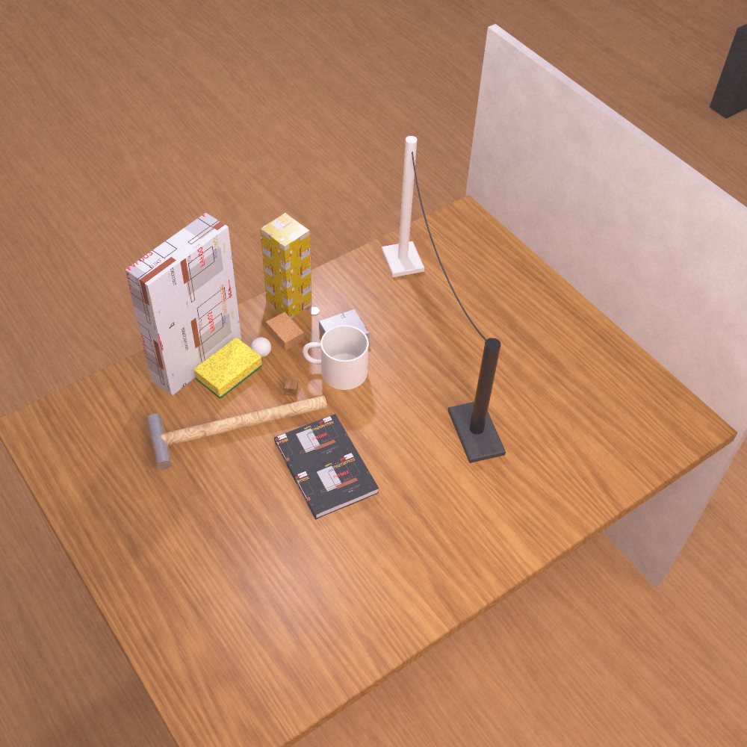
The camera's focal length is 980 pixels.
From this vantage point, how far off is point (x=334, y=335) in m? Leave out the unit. 1.91
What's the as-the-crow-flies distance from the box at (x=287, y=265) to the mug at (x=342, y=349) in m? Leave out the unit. 0.20
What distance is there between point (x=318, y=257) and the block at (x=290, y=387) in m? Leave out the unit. 1.23
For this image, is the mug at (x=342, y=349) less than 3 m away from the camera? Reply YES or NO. YES
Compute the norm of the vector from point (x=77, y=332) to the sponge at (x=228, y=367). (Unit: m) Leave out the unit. 1.10
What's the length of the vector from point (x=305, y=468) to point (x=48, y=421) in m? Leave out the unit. 0.50
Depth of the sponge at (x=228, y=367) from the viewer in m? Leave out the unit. 1.90
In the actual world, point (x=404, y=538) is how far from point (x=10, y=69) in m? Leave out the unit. 2.74
